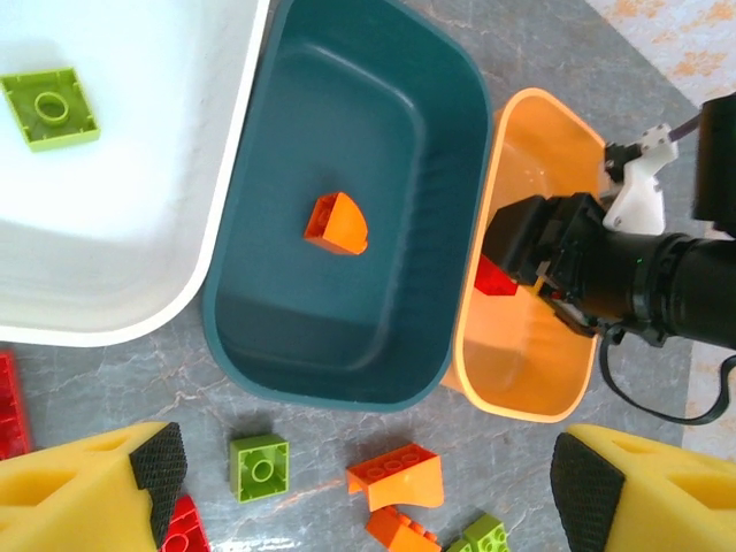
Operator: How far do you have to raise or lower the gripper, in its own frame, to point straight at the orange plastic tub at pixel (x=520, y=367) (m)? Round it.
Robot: Down: 0.19 m.
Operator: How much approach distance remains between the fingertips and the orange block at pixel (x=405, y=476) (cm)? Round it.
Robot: 16 cm.
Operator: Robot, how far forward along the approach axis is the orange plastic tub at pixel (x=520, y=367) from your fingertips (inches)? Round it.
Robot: 11 in.
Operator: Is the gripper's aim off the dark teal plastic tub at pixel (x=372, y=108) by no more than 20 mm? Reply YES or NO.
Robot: NO.
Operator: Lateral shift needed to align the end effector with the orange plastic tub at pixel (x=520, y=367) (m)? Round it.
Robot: Right: 0.14 m.
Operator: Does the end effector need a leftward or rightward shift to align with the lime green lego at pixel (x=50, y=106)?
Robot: Left.
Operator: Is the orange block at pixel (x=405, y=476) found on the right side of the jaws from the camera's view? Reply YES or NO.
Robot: YES.
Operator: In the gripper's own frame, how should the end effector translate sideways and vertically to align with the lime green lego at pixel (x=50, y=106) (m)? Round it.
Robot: Left: 0.16 m; up: 0.05 m.
